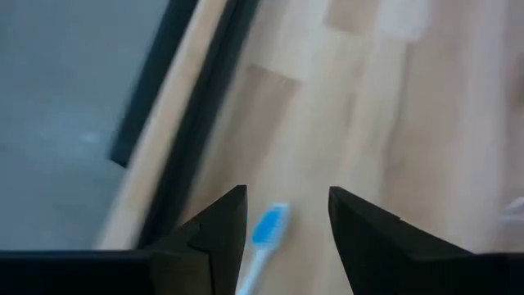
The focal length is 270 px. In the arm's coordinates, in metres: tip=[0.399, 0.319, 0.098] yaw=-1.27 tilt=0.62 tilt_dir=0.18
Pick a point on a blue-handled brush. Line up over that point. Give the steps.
Blue-handled brush: pixel (270, 229)
Spot straight below the gripper: (270, 206)
Error right in the picture ≈ -0.001 m
Error up in the picture ≈ -0.016 m
Picture right, in the arm's axes = (cos(yaw), sin(yaw)) = (cos(-1.27), sin(-1.27)) = (0.296, -0.955)
Picture up, in the arm's axes = (-sin(yaw), cos(yaw)) = (0.955, 0.296)
Move = error right × picture right + error up × picture up = -0.001 × (0.296, -0.955) + (-0.016) × (0.955, 0.296) = (-0.016, -0.004) m
Target = tip + move = (0.399, 0.319) + (-0.016, -0.004) = (0.383, 0.315) m
Distance to move = √((-0.016)² + (-0.004)²) = 0.016 m
Lined up before the move (within 0.02 m)? 0.016 < 0.02, so yes
